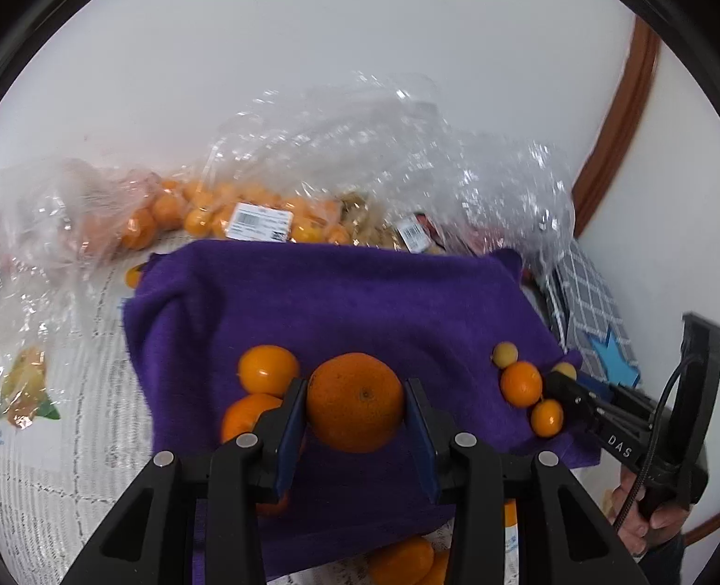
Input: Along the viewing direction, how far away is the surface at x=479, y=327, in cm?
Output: It's about 26.7 centimetres away.
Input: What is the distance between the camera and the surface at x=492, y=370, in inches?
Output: The surface at x=492, y=370 sits about 9.0 inches away.
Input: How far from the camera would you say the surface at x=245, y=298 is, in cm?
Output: The depth is 20.6 centimetres.
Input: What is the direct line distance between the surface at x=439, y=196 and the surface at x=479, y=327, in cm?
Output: roughly 15.4 centimetres
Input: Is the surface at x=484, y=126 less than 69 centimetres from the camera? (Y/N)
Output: Y
